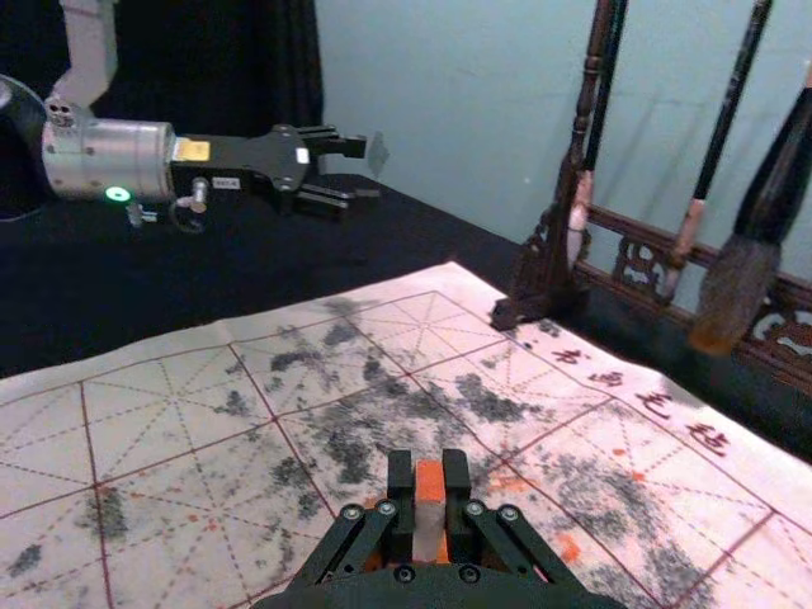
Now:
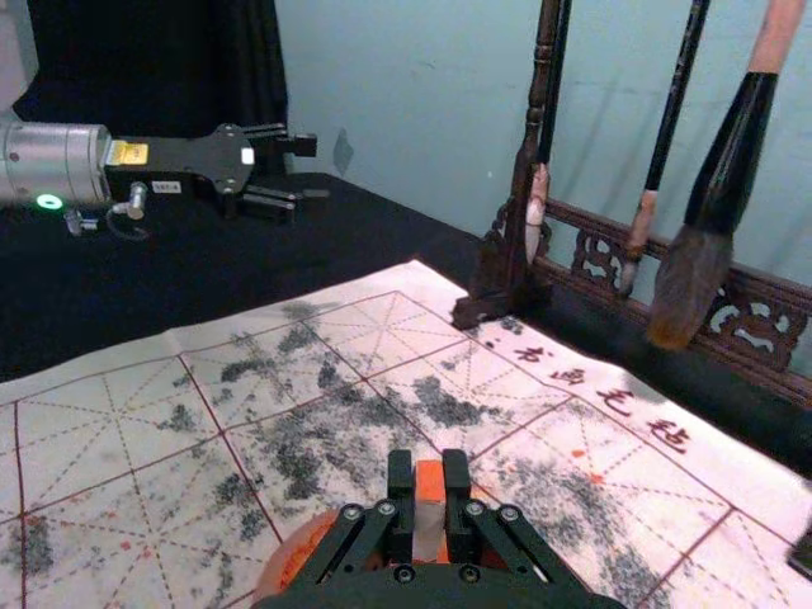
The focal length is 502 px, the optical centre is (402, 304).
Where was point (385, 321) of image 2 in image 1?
[425, 319]
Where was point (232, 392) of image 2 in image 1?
[283, 381]
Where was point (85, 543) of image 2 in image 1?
[155, 513]
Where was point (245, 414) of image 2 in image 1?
[296, 402]
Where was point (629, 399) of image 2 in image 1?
[668, 402]
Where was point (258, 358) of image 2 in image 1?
[304, 350]
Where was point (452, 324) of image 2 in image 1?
[490, 324]
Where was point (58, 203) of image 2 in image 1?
[126, 196]
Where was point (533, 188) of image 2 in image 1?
[577, 194]
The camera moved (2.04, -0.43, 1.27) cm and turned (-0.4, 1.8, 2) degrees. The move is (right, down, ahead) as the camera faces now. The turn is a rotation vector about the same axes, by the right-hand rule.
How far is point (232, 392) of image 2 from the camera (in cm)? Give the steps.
Same point in image 1: (283, 381)
Lens distortion: small
Corrected for the turn = (283, 381) rotated by (0.4, -1.8, -2) degrees = (269, 382)
Parallax in x = 269 − 232 = 37 px
Pixels from centre = 269 − 402 = -133 px
Depth = (focal length × move right − pixels from centre × move ahead) ÷ parallax = (502 × 2.04 − (-133) × 1.27) ÷ 37 = (1024.08 − (-168.91)) ÷ 37 = 1192.99 ÷ 37 = 32.2 cm
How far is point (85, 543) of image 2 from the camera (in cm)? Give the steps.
Same point in image 1: (155, 513)
Lens distortion: small
Corrected for the turn = (155, 513) rotated by (0.4, -1.8, -2) degrees = (143, 521)
Parallax in x = 143 − 85 = 58 px
Pixels from centre = 143 − 402 = -259 px
Depth = (focal length × move right − pixels from centre × move ahead) ÷ parallax = (502 × 2.04 − (-259) × 1.27) ÷ 58 = (1024.08 − (-328.93)) ÷ 58 = 1353.01 ÷ 58 = 23.3 cm
